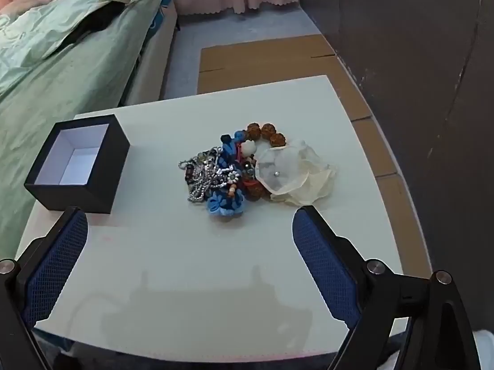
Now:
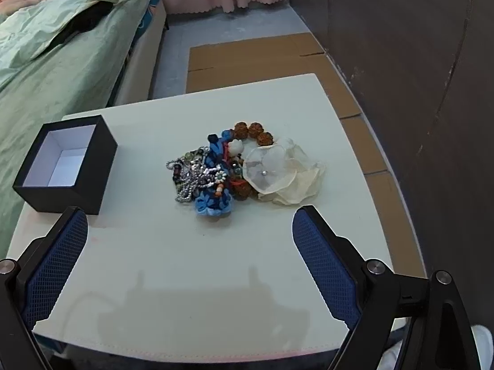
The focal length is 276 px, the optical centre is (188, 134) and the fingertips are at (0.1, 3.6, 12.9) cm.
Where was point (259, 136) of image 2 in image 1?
[272, 137]
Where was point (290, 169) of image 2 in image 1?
[302, 170]
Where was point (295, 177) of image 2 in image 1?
[307, 179]
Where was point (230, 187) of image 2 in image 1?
[243, 187]
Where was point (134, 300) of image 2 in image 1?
[140, 301]
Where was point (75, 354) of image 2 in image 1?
[82, 352]
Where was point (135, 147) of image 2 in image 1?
[148, 146]
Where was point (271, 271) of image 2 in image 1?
[277, 271]
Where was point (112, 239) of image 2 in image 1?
[122, 238]
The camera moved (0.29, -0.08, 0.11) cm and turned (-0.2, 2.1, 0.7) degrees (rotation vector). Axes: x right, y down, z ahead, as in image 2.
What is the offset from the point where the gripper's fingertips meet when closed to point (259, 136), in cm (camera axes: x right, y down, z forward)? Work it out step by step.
Same point in image 1: (272, 137)
Lens distortion: small
With the camera's turn undone = (272, 137) rotated by (0.2, -2.1, -0.7) degrees = (261, 135)
Shift in x = 261 - 259 = 2 px, too small to triangulate
Estimated depth ≈ 31.4 cm
Right of the camera ≈ 8.3 cm
Down from the camera ≈ 0.2 cm
From the fingertips = (right, down, depth) - fingertips = (8.3, 0.2, 31.4) - (0.1, 3.6, 12.9) = (8.2, -3.4, 18.5) cm
If I closed now, would that point be between the fingertips? no
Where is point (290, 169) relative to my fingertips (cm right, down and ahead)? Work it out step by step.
Same point in image 1: (302, 170)
Lens distortion: small
With the camera's turn undone = (302, 170) rotated by (0.2, -2.1, -0.7) degrees = (291, 167)
Shift in y = 167 - 169 = -2 px, too small to triangulate
Estimated depth ≈ 25.7 cm
Right of the camera ≈ 10.0 cm
Down from the camera ≈ 3.4 cm
From the fingertips = (right, down, depth) - fingertips = (10.0, 3.4, 25.7) - (0.1, 3.6, 12.9) = (9.9, -0.2, 12.8) cm
If I closed now, would that point be between the fingertips? no
